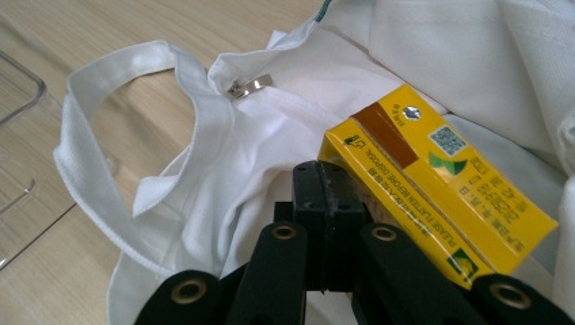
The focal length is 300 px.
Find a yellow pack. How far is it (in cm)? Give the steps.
Location: (461, 211)
Endpoints: (355, 113), (517, 264)
Apparent size = √((517 - 355)² + (264 - 113)²) = 221 px
Actual size ≈ 6.6 cm
Depth = focal length · actual size / apparent size = 300 · 6.6 / 221 = 9.0 cm
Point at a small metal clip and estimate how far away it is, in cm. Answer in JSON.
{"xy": [240, 91], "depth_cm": 21.9}
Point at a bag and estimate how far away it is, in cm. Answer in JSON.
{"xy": [482, 52], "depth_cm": 17.0}
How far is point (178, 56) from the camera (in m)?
0.213
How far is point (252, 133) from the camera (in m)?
0.192
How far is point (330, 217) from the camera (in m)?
0.074
